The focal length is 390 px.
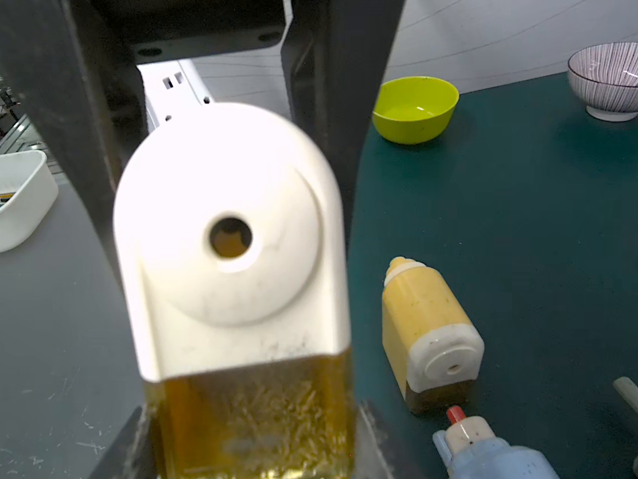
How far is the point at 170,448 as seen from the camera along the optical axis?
7.5 cm

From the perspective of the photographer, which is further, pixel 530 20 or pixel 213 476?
pixel 530 20

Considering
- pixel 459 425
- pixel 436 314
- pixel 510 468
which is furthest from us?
pixel 436 314

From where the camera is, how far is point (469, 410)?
0.325 m

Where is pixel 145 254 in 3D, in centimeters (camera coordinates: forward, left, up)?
(6.6, 3.1, -0.3)

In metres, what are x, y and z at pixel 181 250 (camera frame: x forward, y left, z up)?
(0.066, 0.025, -0.002)

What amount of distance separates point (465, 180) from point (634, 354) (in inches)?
8.73

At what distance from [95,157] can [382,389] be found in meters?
0.307

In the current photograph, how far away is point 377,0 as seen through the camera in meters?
0.078

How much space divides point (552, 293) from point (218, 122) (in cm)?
39.4

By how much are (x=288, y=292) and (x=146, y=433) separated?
0.036 metres

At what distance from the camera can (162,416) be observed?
2.90 inches

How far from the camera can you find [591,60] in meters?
0.560

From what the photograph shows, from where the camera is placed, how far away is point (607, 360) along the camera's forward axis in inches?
13.65

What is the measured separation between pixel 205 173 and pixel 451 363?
9.79 inches

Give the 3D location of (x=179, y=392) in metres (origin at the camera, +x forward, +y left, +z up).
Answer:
(0.074, 0.027, -0.027)

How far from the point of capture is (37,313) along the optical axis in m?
0.405

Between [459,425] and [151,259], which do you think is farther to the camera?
[459,425]

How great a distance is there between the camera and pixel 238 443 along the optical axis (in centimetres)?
8.0

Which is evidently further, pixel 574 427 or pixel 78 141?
pixel 574 427

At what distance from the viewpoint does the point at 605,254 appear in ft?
1.355

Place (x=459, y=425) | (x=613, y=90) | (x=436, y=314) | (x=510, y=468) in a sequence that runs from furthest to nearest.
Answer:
(x=613, y=90) → (x=436, y=314) → (x=459, y=425) → (x=510, y=468)

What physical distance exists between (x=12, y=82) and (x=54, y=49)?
0.42 inches
